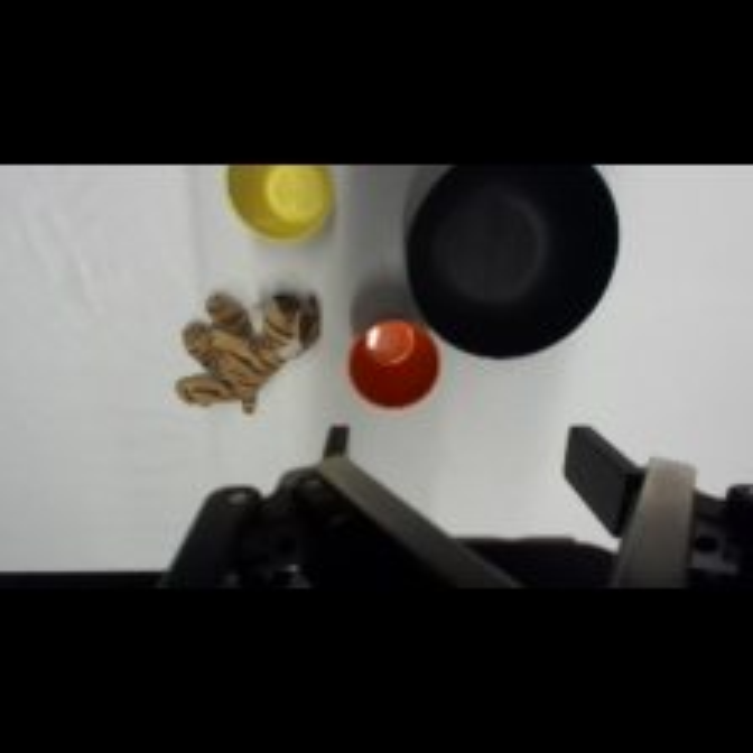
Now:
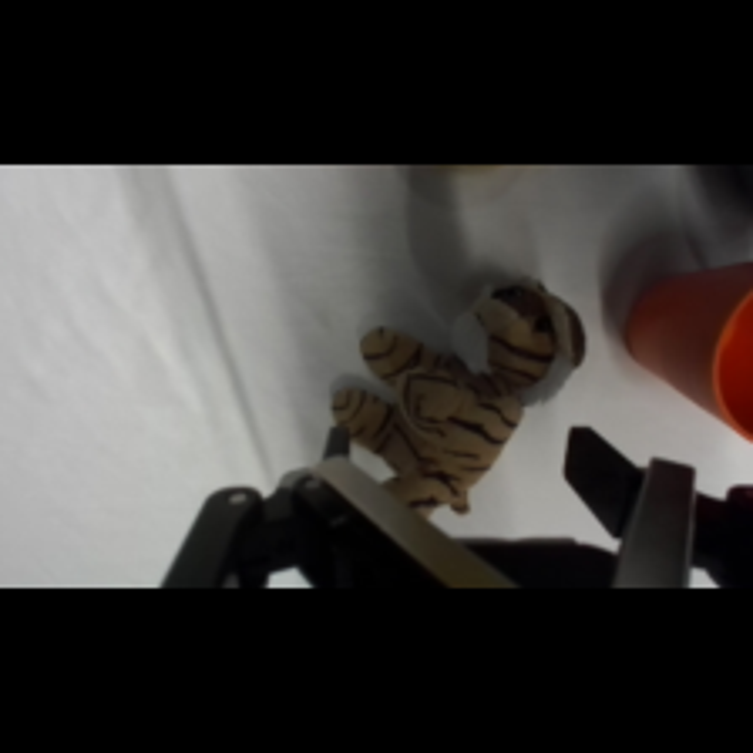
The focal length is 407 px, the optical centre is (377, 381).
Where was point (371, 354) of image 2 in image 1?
[210, 309]
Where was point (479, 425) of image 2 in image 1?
[247, 360]
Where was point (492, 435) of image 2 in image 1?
[254, 367]
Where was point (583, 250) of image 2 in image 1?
[345, 285]
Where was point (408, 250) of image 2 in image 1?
[247, 256]
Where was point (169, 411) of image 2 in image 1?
[79, 309]
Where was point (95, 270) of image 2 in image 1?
[46, 208]
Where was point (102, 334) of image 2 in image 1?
[42, 249]
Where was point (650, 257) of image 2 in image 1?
[379, 299]
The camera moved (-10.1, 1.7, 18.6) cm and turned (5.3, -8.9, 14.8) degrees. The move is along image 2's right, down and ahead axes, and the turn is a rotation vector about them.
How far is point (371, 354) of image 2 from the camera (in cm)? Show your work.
Same point in image 1: (210, 309)
Lens distortion: small
Corrected for the turn = (210, 309) rotated by (-5.3, 8.9, -14.8) degrees = (273, 384)
Disparity in x = 273 - 371 = -98 px
Pixels from centre = 273 - 377 = -104 px
Depth = (focal length × move right - pixels from centre × move ahead) / disparity = (407 × (-10.1) - (-104) × 18.6) / (-98) = (-4110.7 - (-1934.4)) / (-98) = -2176.3 / (-98) = 22.2 cm
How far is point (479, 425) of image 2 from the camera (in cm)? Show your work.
Same point in image 1: (247, 360)
Lens distortion: small
Corrected for the turn = (247, 360) rotated by (-5.3, 8.9, -14.8) degrees = (317, 422)
Disparity in x = 317 - 479 = -162 px
Pixels from centre = 317 - 377 = -60 px
Depth = (focal length × move right - pixels from centre × move ahead) / disparity = (407 × (-10.1) - (-60) × 18.6) / (-162) = (-4110.7 - (-1116)) / (-162) = -2994.7 / (-162) = 18.5 cm
